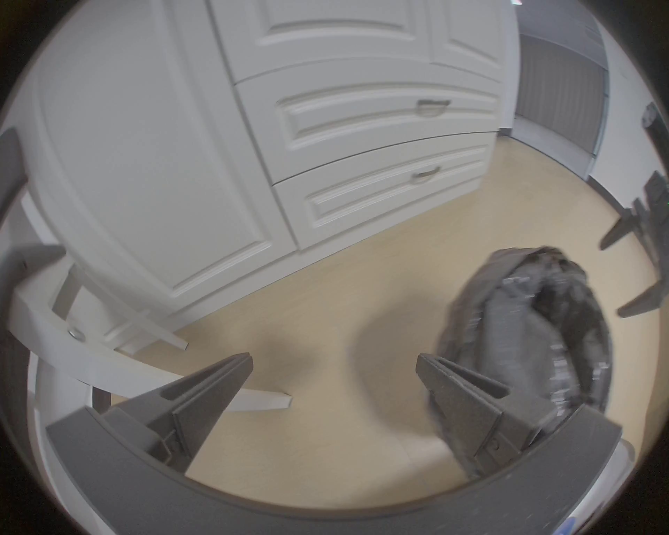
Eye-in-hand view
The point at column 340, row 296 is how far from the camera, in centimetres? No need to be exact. Maybe 45 centimetres.
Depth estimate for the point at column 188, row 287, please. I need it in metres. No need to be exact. The depth is 0.37 metres.
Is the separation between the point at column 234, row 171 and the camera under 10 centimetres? no
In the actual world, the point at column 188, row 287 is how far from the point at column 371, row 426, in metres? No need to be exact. ~0.51 metres
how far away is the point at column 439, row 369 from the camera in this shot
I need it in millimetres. Approximately 70 millimetres.
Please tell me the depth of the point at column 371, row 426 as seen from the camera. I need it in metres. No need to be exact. That's 0.27 metres.
